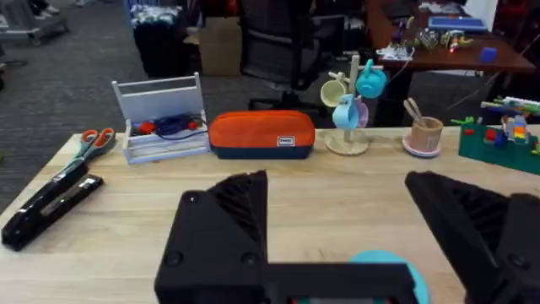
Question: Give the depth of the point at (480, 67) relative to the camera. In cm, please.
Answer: Roughly 139.6 centimeters.

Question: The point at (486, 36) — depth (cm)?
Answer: Around 167.5 centimeters.

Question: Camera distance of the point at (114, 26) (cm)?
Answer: I'd say 521.0 centimeters.

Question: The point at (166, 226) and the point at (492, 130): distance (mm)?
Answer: ~749 millimeters

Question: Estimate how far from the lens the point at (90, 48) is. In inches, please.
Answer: The point at (90, 48) sits about 168.6 inches away.

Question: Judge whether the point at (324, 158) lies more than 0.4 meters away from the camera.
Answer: Yes

